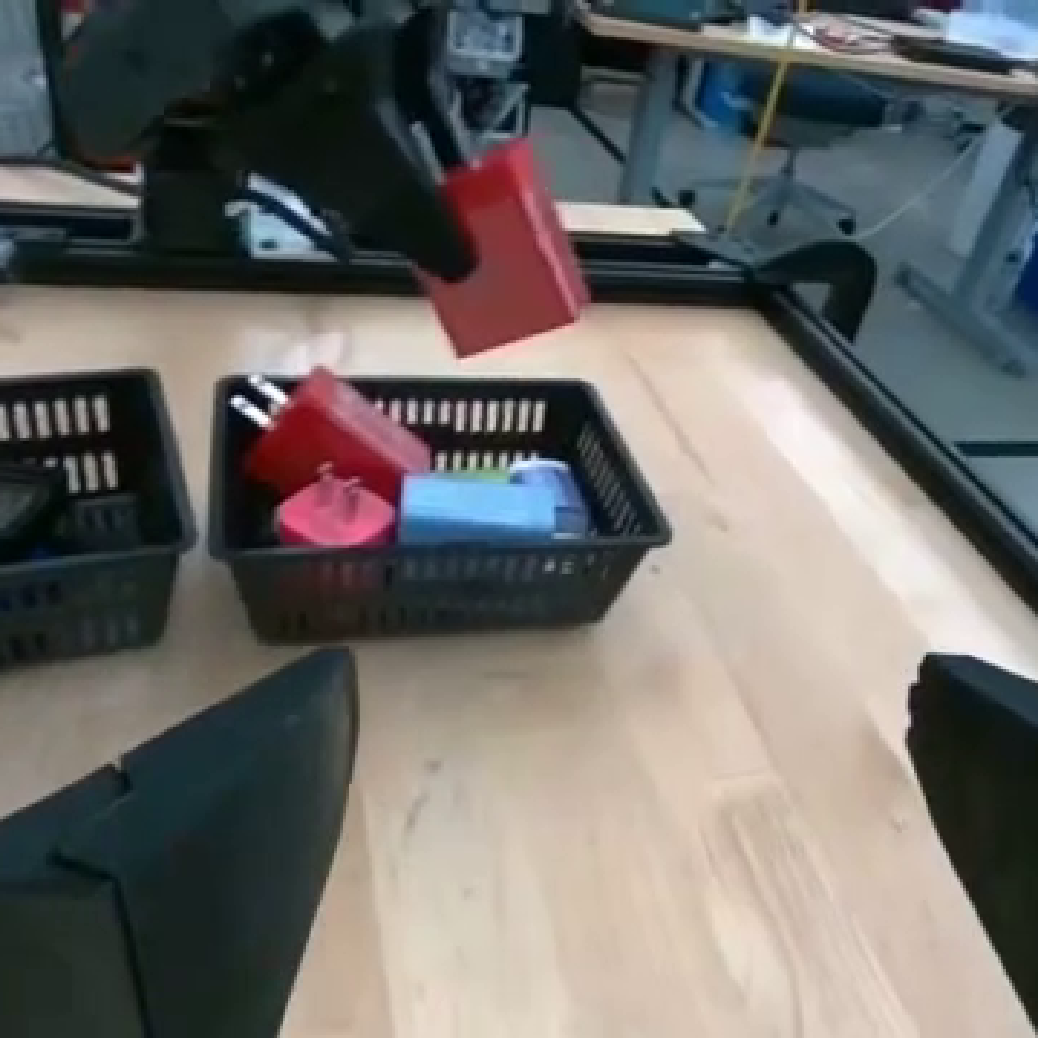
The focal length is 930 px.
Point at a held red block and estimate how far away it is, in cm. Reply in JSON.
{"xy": [508, 246], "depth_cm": 28.0}
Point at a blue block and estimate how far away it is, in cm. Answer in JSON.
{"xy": [474, 506], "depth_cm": 32.9}
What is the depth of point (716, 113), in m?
3.397
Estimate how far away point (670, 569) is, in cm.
39.0
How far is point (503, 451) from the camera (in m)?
0.399
